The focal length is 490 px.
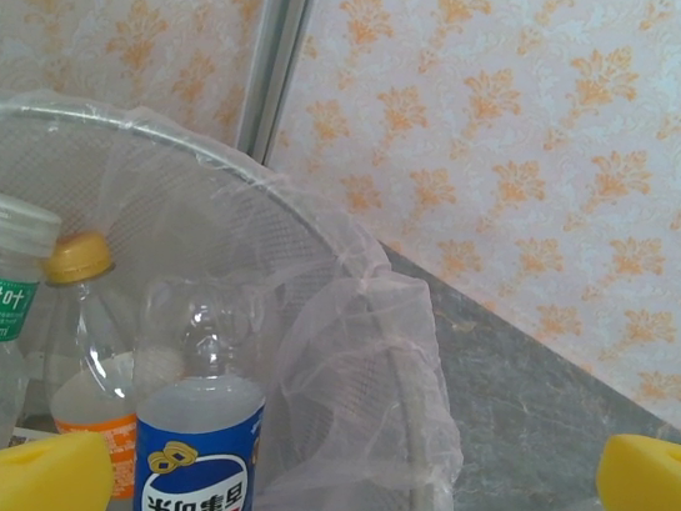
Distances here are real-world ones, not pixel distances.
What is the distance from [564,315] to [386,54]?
358mm

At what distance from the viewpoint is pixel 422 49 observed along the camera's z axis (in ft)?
1.57

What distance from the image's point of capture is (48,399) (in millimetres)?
257

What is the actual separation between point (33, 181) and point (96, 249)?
0.132 ft

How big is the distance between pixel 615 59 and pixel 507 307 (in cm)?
30.2

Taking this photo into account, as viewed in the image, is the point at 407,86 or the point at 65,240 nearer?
the point at 65,240

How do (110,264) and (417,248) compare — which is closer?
(110,264)

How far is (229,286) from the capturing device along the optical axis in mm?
240

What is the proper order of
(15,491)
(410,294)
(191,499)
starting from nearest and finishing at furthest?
(15,491) → (410,294) → (191,499)

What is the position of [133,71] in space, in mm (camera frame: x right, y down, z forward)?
(-157, -139, 379)

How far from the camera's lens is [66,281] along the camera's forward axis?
0.773 feet

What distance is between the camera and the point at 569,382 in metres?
0.58

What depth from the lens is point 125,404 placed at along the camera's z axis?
0.25 m

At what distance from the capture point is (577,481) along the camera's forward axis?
0.49 m

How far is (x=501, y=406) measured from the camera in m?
0.52

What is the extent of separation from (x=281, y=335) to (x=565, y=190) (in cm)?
37.6

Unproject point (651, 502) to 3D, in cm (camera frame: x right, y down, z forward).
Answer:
(5.1, 4.0, 7.7)
